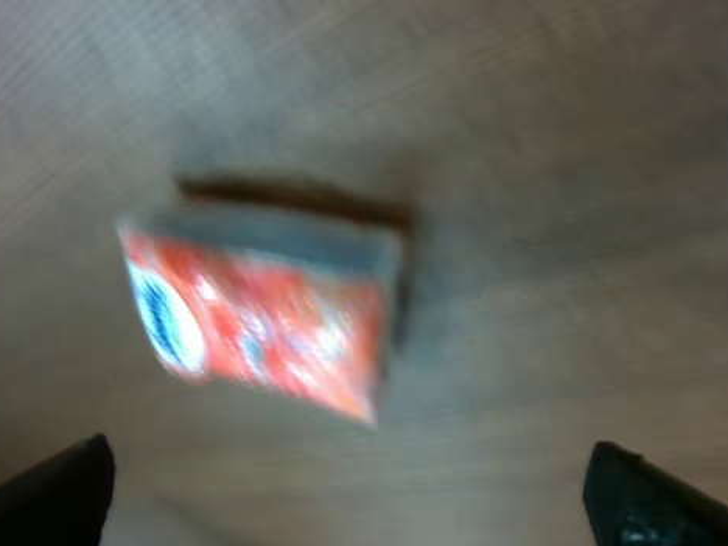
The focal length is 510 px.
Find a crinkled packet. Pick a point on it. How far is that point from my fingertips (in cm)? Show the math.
Where the fingertips would meet: at (347, 463), depth ≈ 9.5 cm
Crinkled packet: at (265, 280), depth ≈ 12.3 cm
Forward = object depth - fingertip depth = 12.3 - 9.5 = 2.8 cm
Right of the fingertips ≈ -2.0 cm
Down from the fingertips ≈ -3.4 cm
Straight-line distance = √(forward² + right² + down²) = √(2.8² + (-2.0)² + (-3.4)²) = 4.8 cm
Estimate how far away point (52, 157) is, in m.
0.16
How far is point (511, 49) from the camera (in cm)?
10.7
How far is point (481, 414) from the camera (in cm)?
16.7
